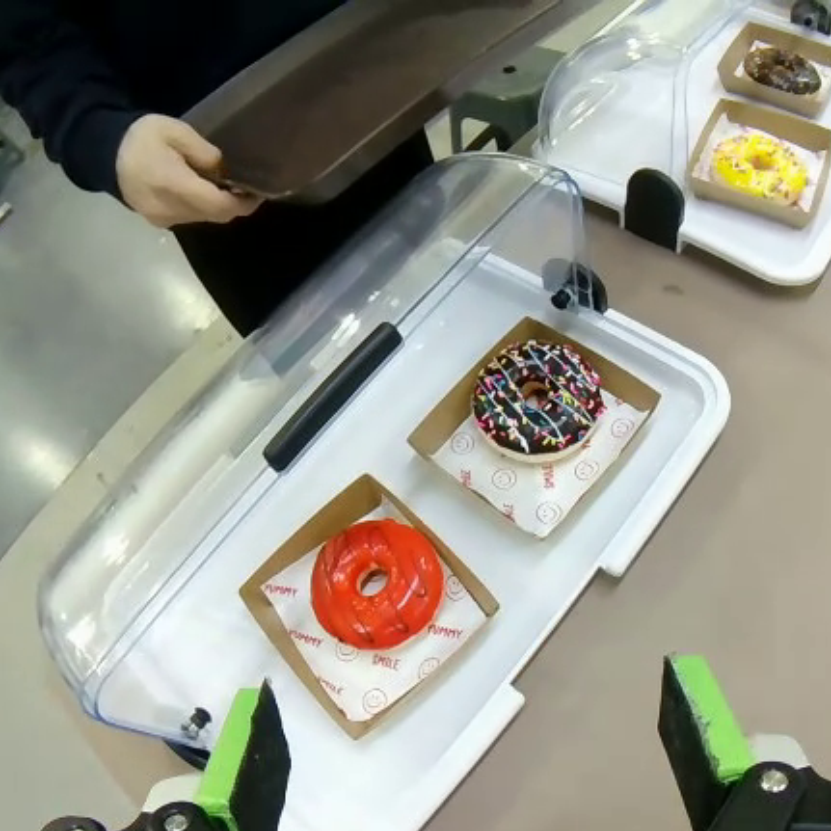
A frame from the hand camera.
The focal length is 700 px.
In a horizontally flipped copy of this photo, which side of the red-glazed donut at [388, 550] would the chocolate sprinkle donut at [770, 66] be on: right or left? left
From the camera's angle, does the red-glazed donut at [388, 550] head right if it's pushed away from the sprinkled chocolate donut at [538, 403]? no
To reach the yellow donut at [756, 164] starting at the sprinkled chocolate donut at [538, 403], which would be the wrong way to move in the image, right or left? left
